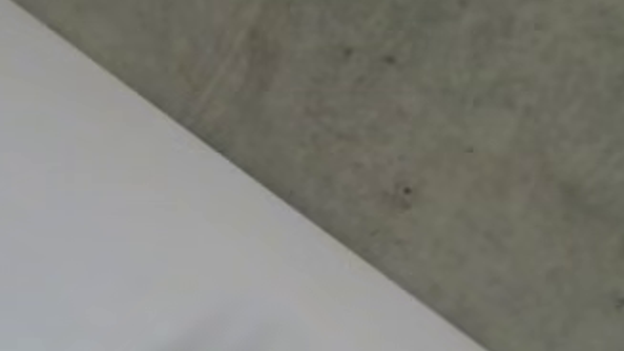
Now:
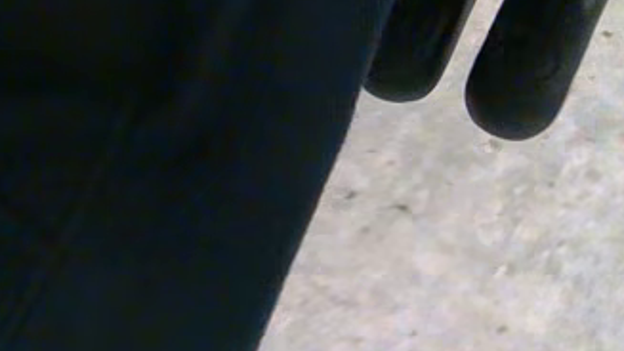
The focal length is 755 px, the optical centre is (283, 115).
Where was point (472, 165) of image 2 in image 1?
[445, 22]
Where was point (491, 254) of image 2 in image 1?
[460, 93]
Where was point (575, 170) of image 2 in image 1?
[526, 22]
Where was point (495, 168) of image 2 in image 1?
[463, 24]
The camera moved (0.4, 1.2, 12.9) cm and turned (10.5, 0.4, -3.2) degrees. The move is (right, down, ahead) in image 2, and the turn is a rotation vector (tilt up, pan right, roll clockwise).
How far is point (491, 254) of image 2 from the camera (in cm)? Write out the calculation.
Match in image 1: (460, 93)
Lens distortion: small
Without the rotation = (460, 93) rotated by (-10.5, -0.4, 3.2) degrees = (454, 242)
Shift in x = 454 − 491 = -37 px
Pixels from centre = 454 − 283 = 171 px
Depth = (focal length × move right − pixels from centre × move ahead) / shift = (755 × 0.4 − 171 × 12.9) / (-37) = (302 − 2205.9) / (-37) = -1903.9 / (-37) = 51.5 cm
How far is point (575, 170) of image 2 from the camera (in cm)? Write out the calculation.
Match in image 1: (526, 22)
Lens distortion: small
Without the rotation = (526, 22) rotated by (-10.5, -0.4, 3.2) degrees = (520, 174)
Shift in x = 520 − 575 = -55 px
Pixels from centre = 520 − 283 = 237 px
Depth = (focal length × move right − pixels from centre × move ahead) / shift = (755 × 0.4 − 237 × 12.9) / (-55) = (302 − 3057.3) / (-55) = -2755.3 / (-55) = 50.1 cm
